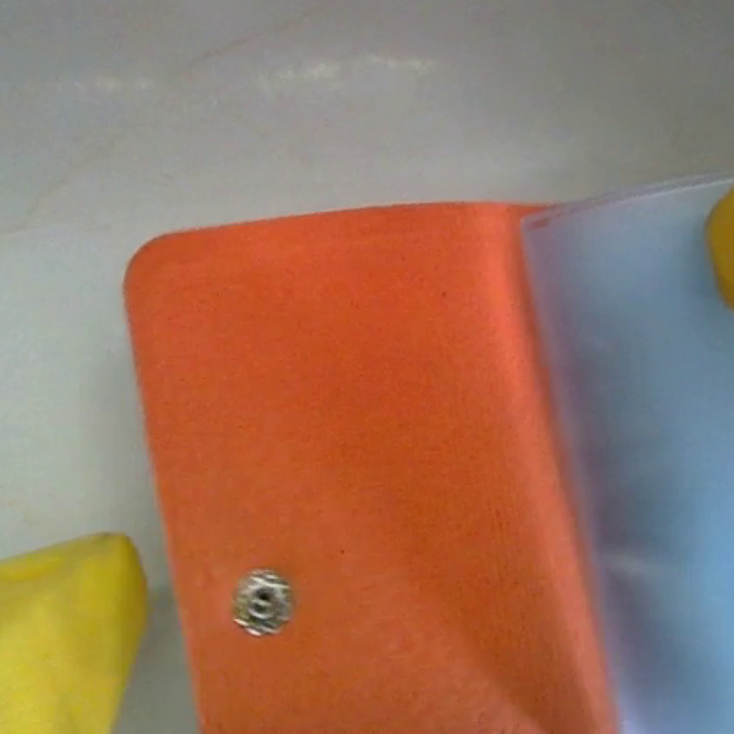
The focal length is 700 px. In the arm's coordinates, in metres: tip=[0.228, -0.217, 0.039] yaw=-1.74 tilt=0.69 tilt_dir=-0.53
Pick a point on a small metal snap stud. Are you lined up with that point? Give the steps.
Small metal snap stud: at (265, 600)
Going straight down, the gripper lands at: (426, 554)
Gap right in the image ≈ -0.023 m
Gap up in the image ≈ -0.006 m
Image right, in the arm's axes = (cos(yaw), sin(yaw)) = (cos(-1.74), sin(-1.74)) = (-0.168, -0.986)
Image up, in the arm's axes = (-sin(yaw), cos(yaw)) = (0.986, -0.168)
Move = gap right * image right + gap up * image up = -0.023 * (-0.168, -0.986) + (-0.006) * (0.986, -0.168) = (-0.002, 0.024) m
Target = tip + move = (0.228, -0.217) + (-0.002, 0.024) = (0.226, -0.193) m
Length of the move = sqrt((-0.002)^2 + 0.024^2) = 0.024 m
Lined up (within 0.02 m)? 0.024 >= 0.02, so no
